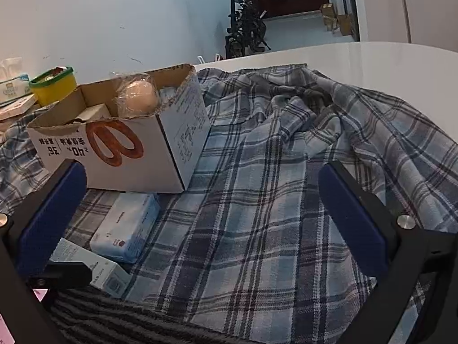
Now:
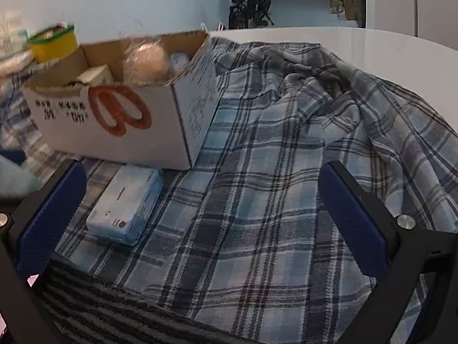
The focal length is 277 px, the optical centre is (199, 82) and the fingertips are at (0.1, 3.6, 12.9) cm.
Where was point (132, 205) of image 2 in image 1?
[130, 226]
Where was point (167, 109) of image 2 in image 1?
[156, 138]
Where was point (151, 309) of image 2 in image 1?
[144, 312]
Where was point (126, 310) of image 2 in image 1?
[123, 315]
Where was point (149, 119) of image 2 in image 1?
[141, 149]
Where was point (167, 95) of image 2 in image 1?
[154, 125]
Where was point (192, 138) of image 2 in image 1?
[183, 163]
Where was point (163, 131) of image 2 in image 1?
[154, 158]
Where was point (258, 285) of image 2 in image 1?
[246, 290]
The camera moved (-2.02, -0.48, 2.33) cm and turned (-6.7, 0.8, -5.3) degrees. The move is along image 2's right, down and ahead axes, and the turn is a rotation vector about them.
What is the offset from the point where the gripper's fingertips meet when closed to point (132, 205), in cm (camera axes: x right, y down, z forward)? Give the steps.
Match in image 1: (130, 226)
Lens distortion: too large to triangulate
Depth by eye ~ 20.6 cm
Right of the camera ~ -5.5 cm
Down from the camera ~ 10.0 cm
Offset = (right, down, depth) - fingertips = (-5.5, 10.0, 20.6) - (0.1, 3.6, 12.9) = (-5.6, 6.4, 7.7) cm
Between the fingers? no
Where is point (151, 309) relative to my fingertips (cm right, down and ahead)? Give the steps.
Match in image 1: (144, 312)
Lens distortion: too large to triangulate
Depth by eye ~ 11.6 cm
Right of the camera ~ -2.8 cm
Down from the camera ~ 12.9 cm
Offset = (right, down, depth) - fingertips = (-2.8, 12.9, 11.6) - (0.1, 3.6, 12.9) = (-2.9, 9.3, -1.3) cm
Between the fingers? no
